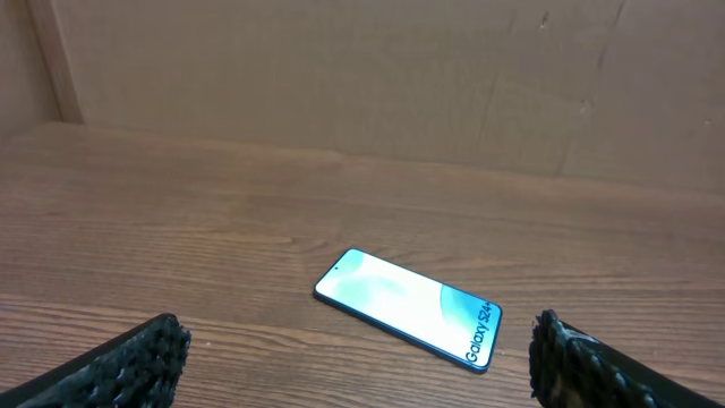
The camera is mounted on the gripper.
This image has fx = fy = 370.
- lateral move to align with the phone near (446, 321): Right: 7.1cm.
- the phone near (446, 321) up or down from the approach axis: Down.
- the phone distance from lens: 31.2cm.
